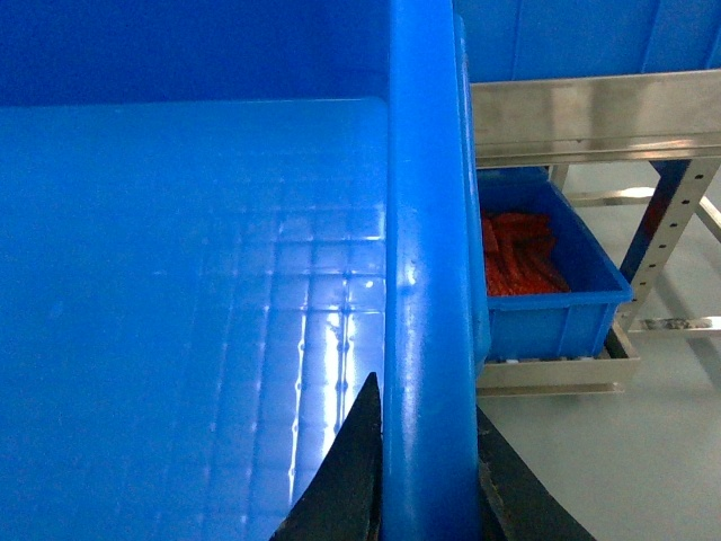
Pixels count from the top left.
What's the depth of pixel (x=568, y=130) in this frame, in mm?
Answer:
526
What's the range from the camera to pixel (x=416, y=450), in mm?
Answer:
72
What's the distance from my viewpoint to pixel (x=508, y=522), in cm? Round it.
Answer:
6
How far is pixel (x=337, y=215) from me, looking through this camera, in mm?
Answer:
272
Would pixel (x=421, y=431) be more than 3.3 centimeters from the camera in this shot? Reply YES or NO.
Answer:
YES
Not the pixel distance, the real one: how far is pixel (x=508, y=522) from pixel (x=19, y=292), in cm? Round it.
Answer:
30
